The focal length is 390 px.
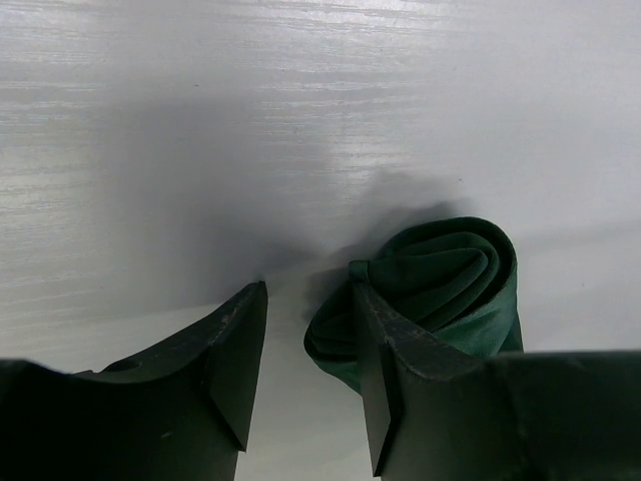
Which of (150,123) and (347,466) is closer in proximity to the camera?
(150,123)

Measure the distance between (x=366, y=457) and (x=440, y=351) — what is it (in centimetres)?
22.4

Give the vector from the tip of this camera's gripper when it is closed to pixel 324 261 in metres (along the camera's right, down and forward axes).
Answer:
(0.006, -0.010, 0.004)

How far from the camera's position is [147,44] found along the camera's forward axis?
0.095m

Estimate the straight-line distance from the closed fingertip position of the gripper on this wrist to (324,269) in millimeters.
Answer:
11

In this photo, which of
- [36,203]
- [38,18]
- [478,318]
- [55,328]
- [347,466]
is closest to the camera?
[38,18]

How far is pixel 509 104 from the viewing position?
141mm

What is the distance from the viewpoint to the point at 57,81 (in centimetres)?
9.3

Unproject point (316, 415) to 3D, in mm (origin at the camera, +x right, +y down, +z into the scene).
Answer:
(-3, 93, 215)

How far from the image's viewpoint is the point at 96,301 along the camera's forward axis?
130 millimetres

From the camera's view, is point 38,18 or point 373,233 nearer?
point 38,18

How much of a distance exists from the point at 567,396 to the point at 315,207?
0.368ft

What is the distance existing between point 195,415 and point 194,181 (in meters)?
0.071

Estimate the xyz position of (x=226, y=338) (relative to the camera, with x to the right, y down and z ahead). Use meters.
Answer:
(-0.022, 0.021, 0.090)

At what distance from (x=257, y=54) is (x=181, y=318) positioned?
9.5 cm

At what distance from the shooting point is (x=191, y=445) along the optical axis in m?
0.070

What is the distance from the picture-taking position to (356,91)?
4.70 inches

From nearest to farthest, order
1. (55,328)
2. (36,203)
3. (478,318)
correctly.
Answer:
(36,203) → (55,328) → (478,318)

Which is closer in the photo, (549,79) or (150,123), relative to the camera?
(150,123)

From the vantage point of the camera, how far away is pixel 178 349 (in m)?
0.084

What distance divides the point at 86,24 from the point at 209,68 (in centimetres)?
2.8

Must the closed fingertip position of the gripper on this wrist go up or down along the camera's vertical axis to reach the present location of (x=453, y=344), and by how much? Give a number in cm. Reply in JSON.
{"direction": "down", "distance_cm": 2.5}

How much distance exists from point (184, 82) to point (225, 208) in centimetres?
4.0

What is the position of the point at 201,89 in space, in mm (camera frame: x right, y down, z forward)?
(-33, -42, 105)

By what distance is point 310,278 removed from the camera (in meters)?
0.157

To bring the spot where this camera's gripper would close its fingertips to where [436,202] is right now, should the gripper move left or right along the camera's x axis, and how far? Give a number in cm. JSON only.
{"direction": "right", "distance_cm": 5.1}

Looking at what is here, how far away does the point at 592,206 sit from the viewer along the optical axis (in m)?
0.194
